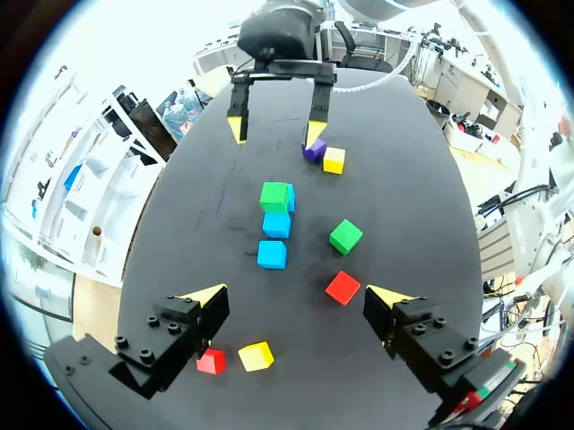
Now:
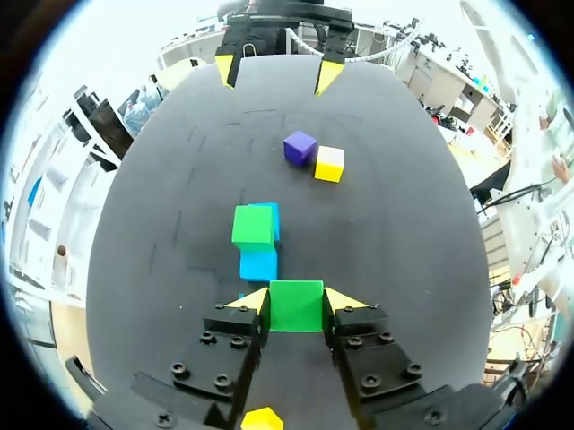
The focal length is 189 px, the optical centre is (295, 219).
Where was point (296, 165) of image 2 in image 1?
[310, 160]
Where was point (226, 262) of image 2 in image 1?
[254, 224]
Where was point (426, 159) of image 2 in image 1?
[422, 158]
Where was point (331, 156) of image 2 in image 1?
[335, 154]
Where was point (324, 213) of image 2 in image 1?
[327, 195]
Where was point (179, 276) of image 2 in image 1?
[218, 234]
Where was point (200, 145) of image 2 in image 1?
[240, 144]
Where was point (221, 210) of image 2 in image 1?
[254, 190]
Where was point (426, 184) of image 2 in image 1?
[418, 178]
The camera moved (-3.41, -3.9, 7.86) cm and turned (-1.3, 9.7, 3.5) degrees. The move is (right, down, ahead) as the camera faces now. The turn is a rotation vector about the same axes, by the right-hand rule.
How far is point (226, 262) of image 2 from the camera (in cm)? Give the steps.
Match in image 1: (254, 224)
Lens distortion: small
With the camera's turn undone = (254, 224) rotated by (1.3, -9.7, -3.5) degrees = (219, 223)
Disparity in y = 223 - 262 = -39 px
Pixels from centre = 223 - 219 = 4 px
Depth = (focal length * move down - pixels from centre * move ahead) / disparity = (189 * (-3.9) - 4 * 7.86) / (-39) = (-737.1 - 31.44) / (-39) = -768.54 / (-39) = 19.7 cm
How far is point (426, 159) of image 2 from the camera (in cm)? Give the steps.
Match in image 1: (422, 158)
Lens distortion: too large to triangulate
Estimated depth ~ 25.6 cm
